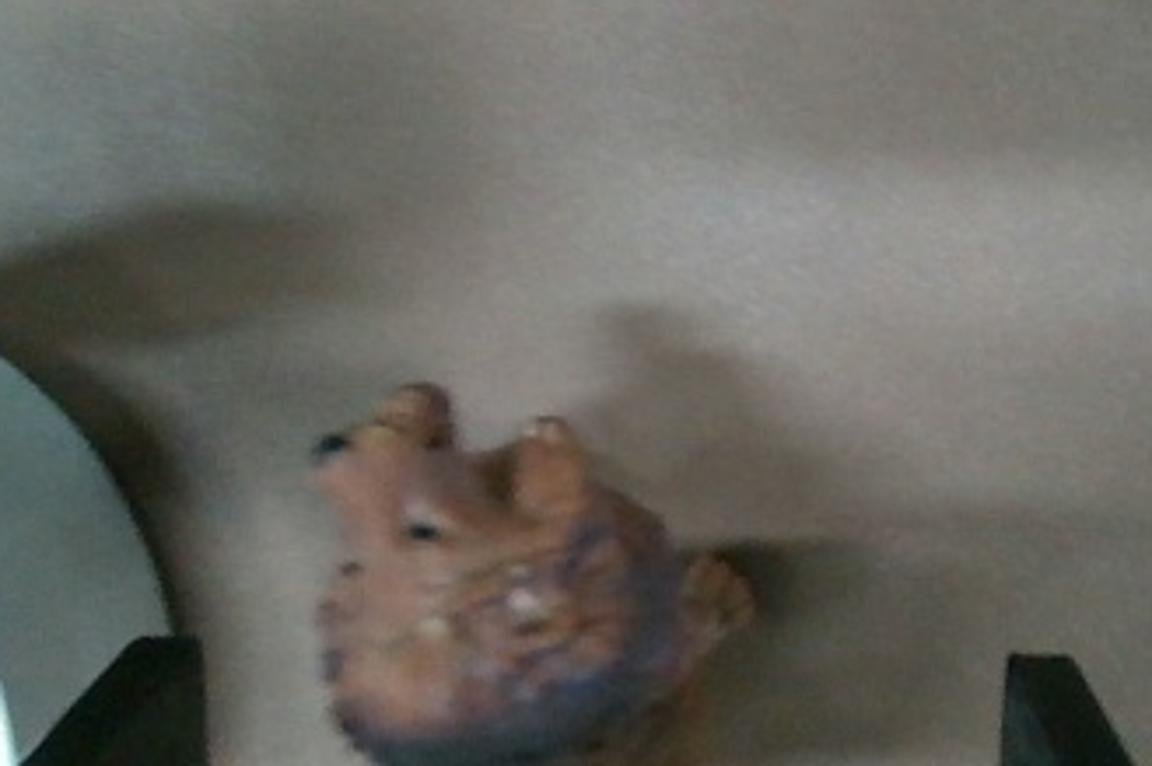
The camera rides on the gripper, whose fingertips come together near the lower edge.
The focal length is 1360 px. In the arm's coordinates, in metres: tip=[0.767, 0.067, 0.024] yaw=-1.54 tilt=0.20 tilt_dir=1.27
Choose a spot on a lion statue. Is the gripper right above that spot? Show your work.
Lion statue: pixel (509, 631)
Going straight down, the gripper lands at: (605, 730)
Offset right in the image ≈ 0.004 m
Offset up in the image ≈ 0.028 m
Image right, in the arm's axes = (cos(yaw), sin(yaw)) = (cos(-1.54), sin(-1.54)) = (0.031, -1.000)
Image up, in the arm's axes = (-sin(yaw), cos(yaw)) = (1.000, 0.031)
Move = offset right × image right + offset up × image up = 0.004 × (0.031, -1.000) + 0.028 × (1.000, 0.031) = (0.028, -0.003) m
Target = tip + move = (0.767, 0.067) + (0.028, -0.003) = (0.795, 0.064) m
Length of the move = √(0.028² + (-0.003)²) = 0.028 m
Lined up (within 0.02 m)? 0.028 ≥ 0.02, so no
